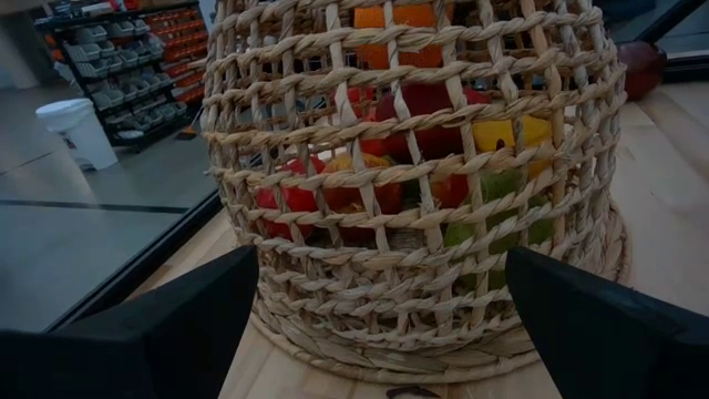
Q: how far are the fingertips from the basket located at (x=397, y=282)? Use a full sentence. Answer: From the fingertips, the distance to the basket located at (x=397, y=282) comes to 91 millimetres.
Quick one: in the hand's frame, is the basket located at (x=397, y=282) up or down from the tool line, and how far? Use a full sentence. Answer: The gripper's vertical error to the basket located at (x=397, y=282), expressed in its own frame, is 52 millimetres down.
